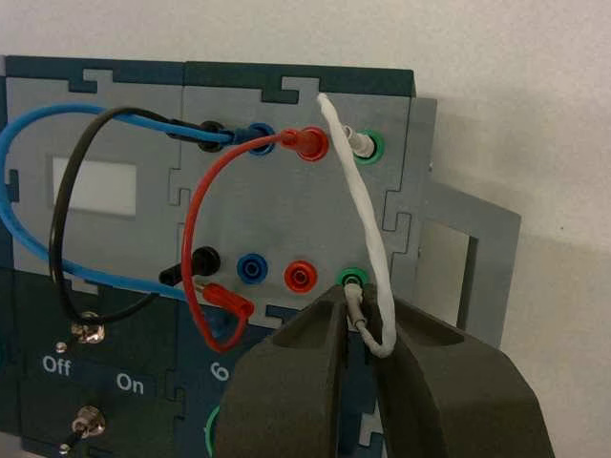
the spot at pixel (168, 71) camera depth (mm) = 182
sensor-to-spot at pixel (476, 75) distance (mm) = 223
the spot at pixel (219, 315) depth (from camera) (mm) = 190
larger camera distance the spot at pixel (341, 261) or the spot at pixel (570, 167) = spot at pixel (570, 167)
point-to-point distance the spot at pixel (341, 261)–the spot at pixel (219, 315) (mm) = 64
larger camera distance the spot at pixel (150, 385) or the spot at pixel (377, 93) = spot at pixel (150, 385)
